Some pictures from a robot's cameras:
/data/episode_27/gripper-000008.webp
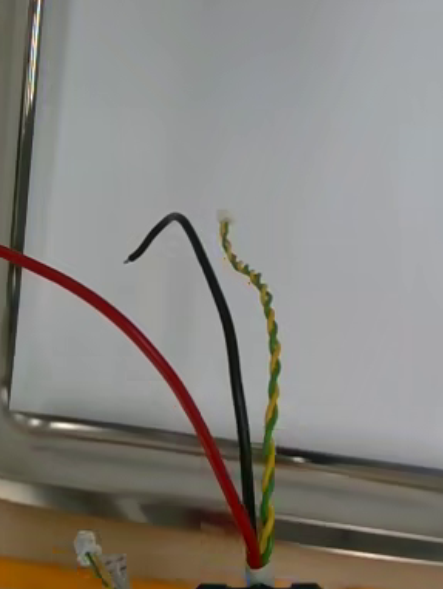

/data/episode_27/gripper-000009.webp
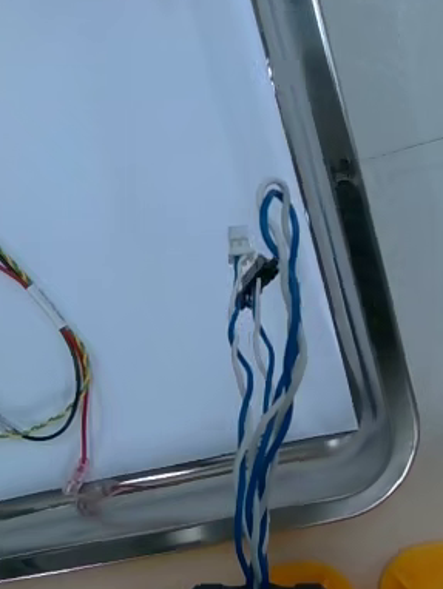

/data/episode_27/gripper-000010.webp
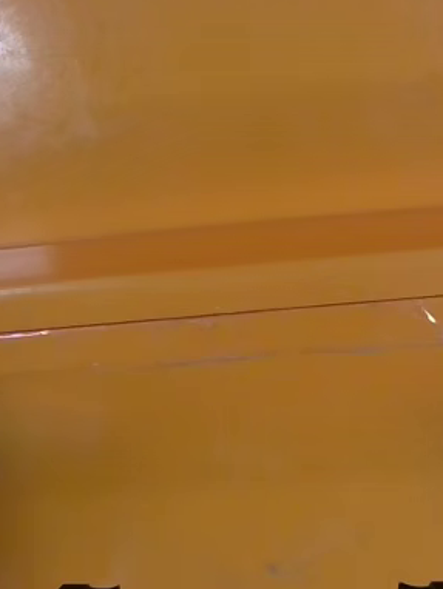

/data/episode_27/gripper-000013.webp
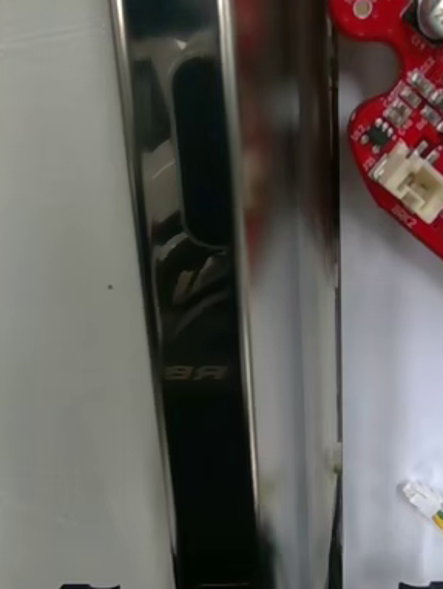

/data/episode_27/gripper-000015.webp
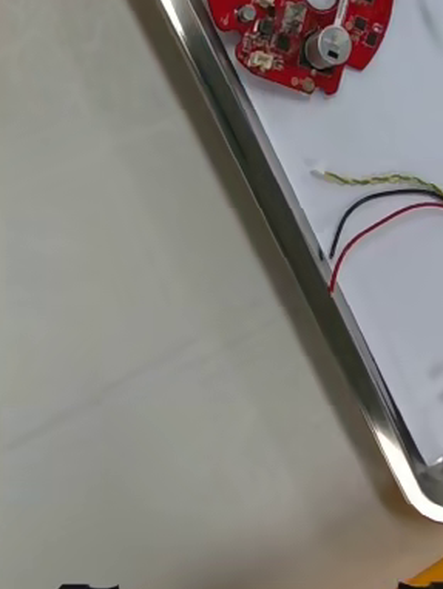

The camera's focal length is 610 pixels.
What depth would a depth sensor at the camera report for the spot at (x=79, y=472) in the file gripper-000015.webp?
About 29.1 centimeters
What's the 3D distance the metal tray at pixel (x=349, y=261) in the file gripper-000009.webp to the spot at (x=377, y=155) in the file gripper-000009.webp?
About 5.3 centimeters
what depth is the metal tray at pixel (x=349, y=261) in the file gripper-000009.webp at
About 22.7 centimeters
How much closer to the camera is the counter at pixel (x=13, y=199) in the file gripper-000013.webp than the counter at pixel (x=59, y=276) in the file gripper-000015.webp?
18.1 centimeters
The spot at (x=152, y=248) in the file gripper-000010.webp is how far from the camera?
About 23.3 centimeters
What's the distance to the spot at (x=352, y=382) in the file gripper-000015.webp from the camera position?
About 29.9 centimeters
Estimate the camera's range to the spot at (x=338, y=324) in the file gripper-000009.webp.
About 26.0 centimeters
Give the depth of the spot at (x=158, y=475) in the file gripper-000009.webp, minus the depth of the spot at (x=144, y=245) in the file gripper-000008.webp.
4.1 centimeters
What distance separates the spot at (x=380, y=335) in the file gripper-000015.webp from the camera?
About 30.9 centimeters
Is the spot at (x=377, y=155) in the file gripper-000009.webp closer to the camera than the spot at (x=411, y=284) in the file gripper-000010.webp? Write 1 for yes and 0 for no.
0
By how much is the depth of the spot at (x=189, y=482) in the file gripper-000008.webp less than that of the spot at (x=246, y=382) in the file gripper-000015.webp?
6.3 centimeters
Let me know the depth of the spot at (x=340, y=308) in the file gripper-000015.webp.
About 30.0 centimeters
